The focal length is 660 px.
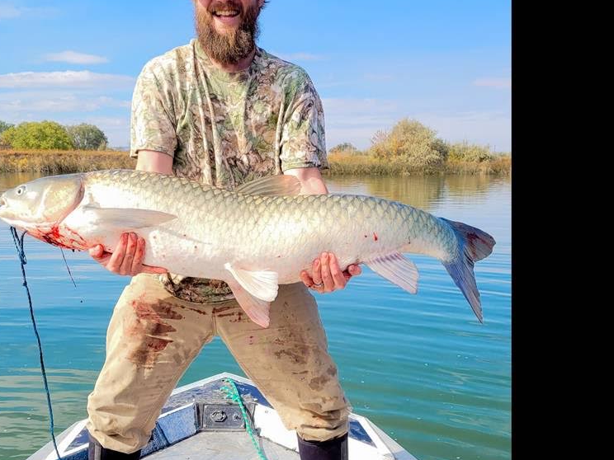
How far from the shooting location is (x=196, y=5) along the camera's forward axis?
3.90 meters

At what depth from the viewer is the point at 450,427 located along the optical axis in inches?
301

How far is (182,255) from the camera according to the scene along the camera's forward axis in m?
3.08

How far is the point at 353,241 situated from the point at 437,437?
192 inches

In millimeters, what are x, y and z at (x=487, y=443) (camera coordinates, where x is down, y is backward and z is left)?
(2275, -7279, -1914)

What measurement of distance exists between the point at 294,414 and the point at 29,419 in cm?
499

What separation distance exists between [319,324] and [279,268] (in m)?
0.69

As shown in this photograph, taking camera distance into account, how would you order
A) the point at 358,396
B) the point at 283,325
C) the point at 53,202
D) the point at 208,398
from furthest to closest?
the point at 358,396
the point at 208,398
the point at 283,325
the point at 53,202

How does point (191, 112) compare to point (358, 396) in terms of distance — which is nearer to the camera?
point (191, 112)

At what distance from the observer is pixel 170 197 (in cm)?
305

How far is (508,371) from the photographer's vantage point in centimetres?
974

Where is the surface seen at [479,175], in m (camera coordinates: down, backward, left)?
(-3.32, -40.85, -10.40)

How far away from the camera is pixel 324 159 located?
3911 mm

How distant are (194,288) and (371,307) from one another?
906 cm

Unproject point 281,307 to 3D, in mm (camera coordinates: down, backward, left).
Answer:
(426, -3649, 139)

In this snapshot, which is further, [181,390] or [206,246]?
[181,390]

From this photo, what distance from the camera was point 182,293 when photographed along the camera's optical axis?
3.57m

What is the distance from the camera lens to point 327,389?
361 centimetres

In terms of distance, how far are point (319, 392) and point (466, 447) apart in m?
4.14

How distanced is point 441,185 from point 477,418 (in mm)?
32559

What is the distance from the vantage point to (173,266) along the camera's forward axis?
3.13 metres

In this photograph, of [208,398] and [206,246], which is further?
[208,398]

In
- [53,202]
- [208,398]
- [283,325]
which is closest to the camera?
[53,202]
